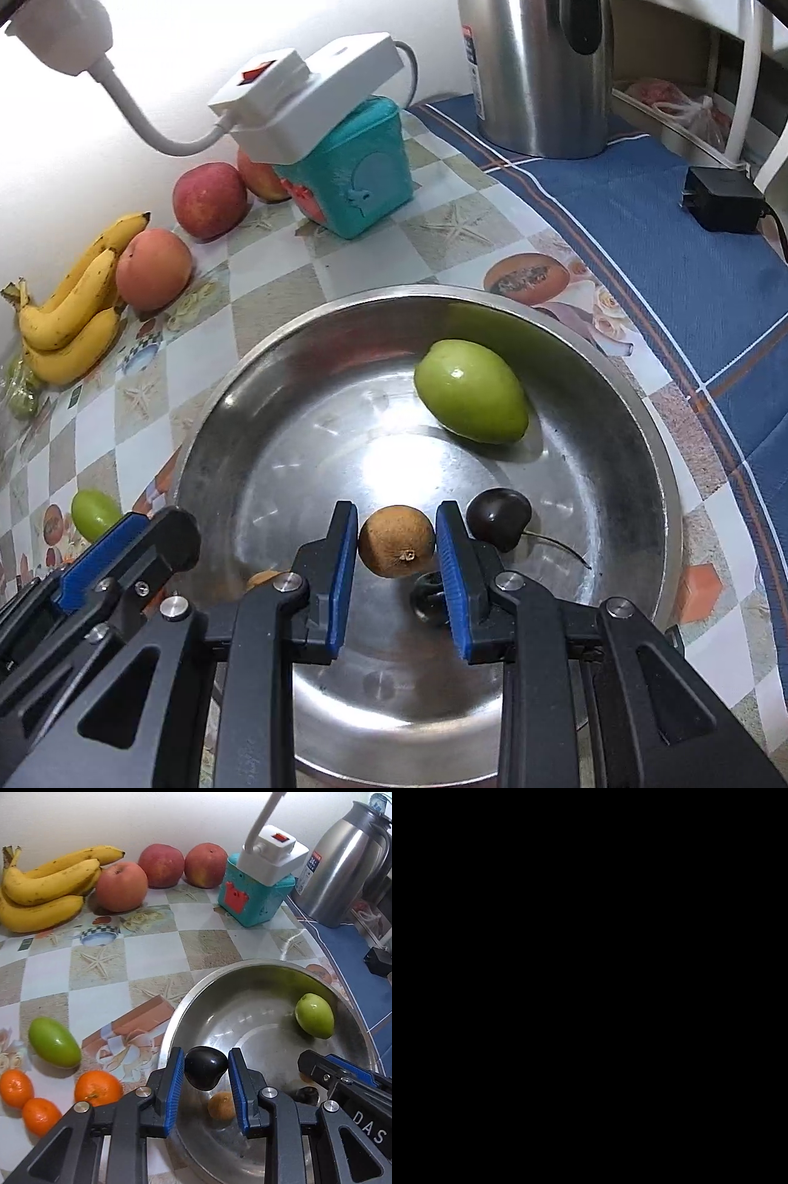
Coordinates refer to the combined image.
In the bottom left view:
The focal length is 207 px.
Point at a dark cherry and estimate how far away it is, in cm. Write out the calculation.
Location: (205, 1071)
Opposite edges: (191, 1085), (216, 1048)
Size in the image = √((216 - 191)² + (1085 - 1048)²) = 45 px
True size ≈ 2.7 cm
Depth = focal length × true size / size in the image = 207 × 2.7 / 45 = 12.4 cm
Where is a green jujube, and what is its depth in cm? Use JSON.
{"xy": [53, 1047], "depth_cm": 12.8}
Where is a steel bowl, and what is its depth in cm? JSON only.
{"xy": [186, 1003], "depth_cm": 16.6}
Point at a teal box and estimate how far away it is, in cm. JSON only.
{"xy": [256, 896], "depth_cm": 22.7}
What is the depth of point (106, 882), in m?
0.203
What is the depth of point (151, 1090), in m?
0.078
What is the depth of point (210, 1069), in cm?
11.7
